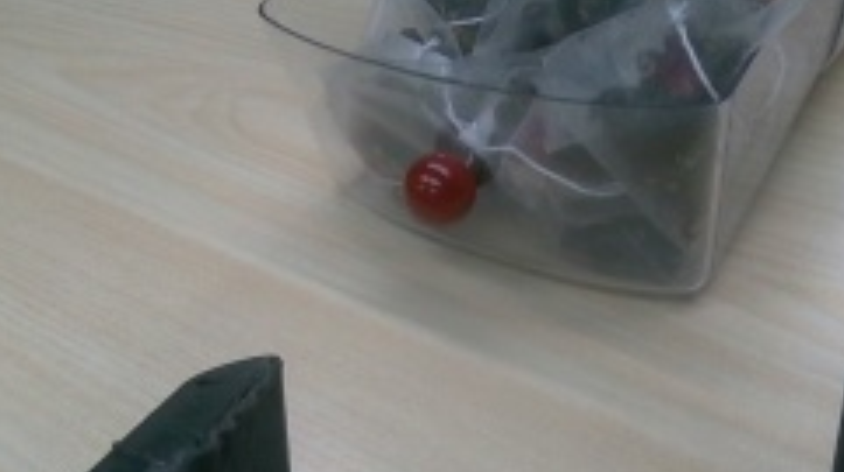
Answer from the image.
### Before I do anything, I need to know how wide the small red knob is. Answer in millimeters. Roughly is fine.
Approximately 17 mm.

### I'd like the distance from the camera to the small red knob. Answer in millimeters. Roughly is fine.
Approximately 175 mm.

